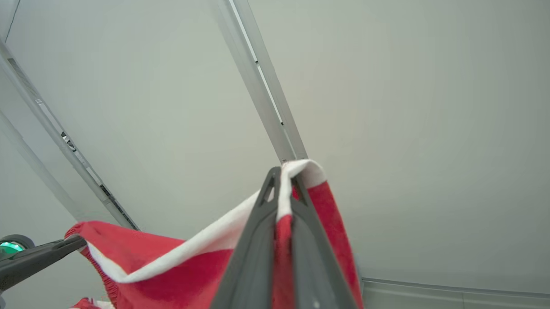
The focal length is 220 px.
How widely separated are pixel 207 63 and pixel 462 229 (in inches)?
26.25

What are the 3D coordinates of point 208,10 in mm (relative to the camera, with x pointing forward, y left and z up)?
(452, 136, 297)

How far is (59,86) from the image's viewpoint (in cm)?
83.0

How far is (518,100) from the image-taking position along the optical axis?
12.74 inches

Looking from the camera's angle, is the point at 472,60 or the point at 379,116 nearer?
the point at 472,60

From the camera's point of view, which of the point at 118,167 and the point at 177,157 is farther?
the point at 118,167

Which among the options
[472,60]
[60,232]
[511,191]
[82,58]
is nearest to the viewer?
[472,60]

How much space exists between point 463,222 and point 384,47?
38.4 cm

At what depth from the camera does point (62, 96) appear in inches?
33.56

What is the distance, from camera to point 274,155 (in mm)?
569

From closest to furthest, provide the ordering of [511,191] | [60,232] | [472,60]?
[472,60] < [511,191] < [60,232]

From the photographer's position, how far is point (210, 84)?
549mm

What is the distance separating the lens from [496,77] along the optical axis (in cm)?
32.3

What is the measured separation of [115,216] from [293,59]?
113.6cm

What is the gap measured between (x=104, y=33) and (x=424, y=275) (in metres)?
1.07

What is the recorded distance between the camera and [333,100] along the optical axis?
17.43 inches

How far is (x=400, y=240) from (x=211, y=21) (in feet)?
2.15

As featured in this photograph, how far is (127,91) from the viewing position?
68.3 centimetres

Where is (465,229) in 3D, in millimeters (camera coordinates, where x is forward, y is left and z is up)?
(447, -393, -155)

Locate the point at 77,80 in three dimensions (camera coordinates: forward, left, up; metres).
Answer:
(0.766, 0.702, 0.265)

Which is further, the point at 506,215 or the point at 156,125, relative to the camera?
the point at 156,125

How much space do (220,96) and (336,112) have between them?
0.941ft

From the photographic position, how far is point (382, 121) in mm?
423
